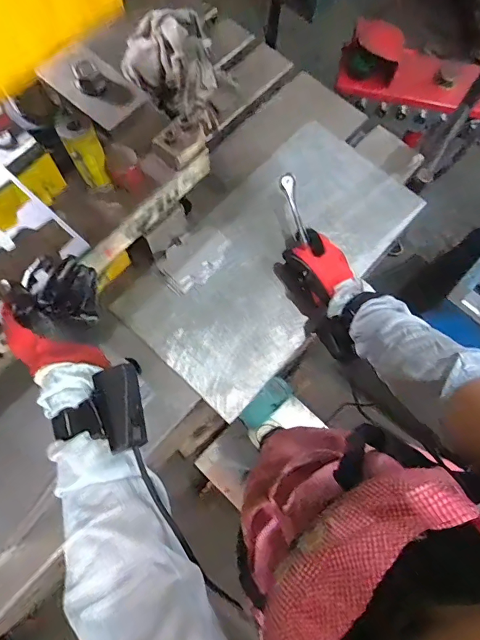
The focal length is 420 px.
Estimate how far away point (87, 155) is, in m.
0.497
